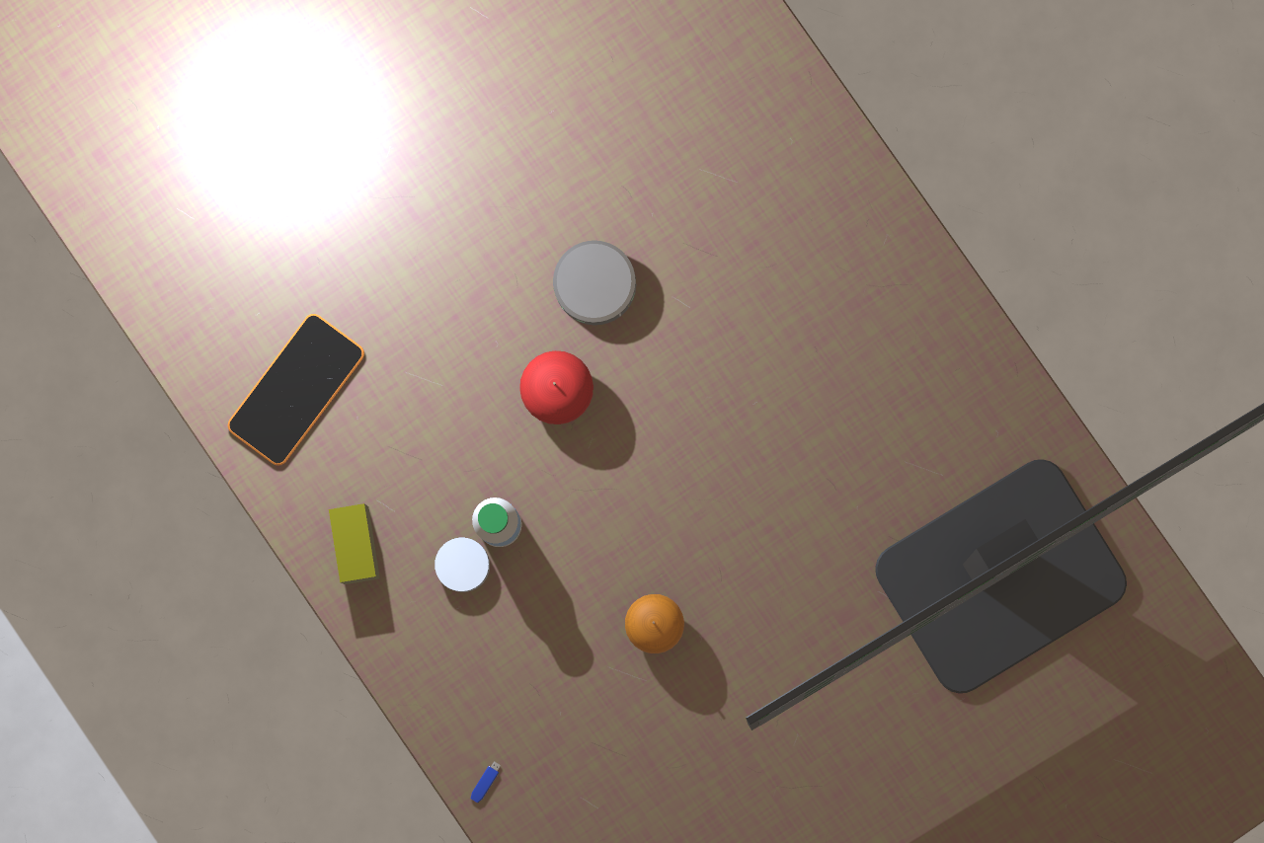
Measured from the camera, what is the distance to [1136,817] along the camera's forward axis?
13.186 feet

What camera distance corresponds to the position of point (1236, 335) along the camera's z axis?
4733 millimetres

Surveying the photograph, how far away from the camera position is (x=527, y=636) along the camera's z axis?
13.312ft

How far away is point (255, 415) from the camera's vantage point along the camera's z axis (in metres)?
4.080

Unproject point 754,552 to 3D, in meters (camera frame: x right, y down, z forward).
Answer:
(0.127, 0.135, 4.058)

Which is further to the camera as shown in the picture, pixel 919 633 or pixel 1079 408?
pixel 1079 408

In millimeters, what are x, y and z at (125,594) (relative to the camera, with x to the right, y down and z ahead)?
(-611, 209, 4750)

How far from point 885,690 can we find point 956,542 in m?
0.169

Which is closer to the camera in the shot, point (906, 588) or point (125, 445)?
point (906, 588)

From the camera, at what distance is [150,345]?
4099mm

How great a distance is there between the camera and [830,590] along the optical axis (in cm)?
405.1

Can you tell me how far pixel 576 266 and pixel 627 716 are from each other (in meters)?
0.466

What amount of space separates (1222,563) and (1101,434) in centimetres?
21.0

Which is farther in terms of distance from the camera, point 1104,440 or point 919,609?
point 1104,440

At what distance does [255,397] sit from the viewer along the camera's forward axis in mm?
4082

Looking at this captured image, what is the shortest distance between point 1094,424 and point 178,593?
1.122 m

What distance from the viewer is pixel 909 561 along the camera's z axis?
4041 mm
